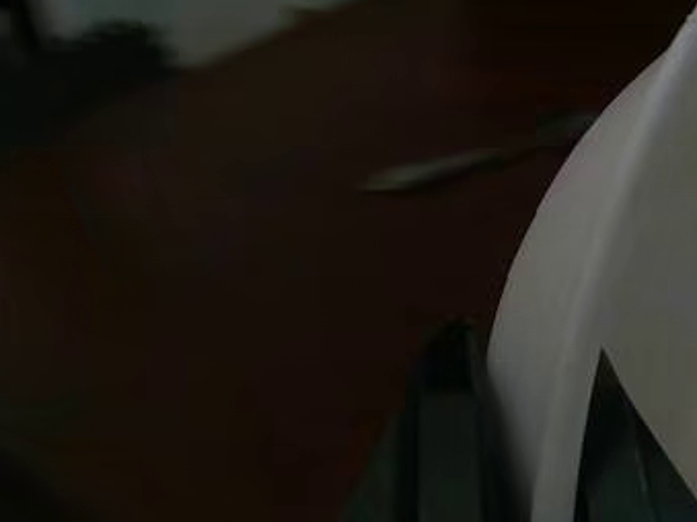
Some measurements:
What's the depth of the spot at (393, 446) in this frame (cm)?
Approximately 8.0 cm.
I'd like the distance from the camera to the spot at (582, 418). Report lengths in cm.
Around 6.8 cm.
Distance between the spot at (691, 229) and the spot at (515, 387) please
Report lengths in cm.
The distance is about 5.5 cm.
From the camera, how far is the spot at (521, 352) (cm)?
Maybe 7.9 cm.
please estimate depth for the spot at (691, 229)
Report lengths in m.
That's 0.118 m.
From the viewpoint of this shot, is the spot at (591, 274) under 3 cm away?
No.
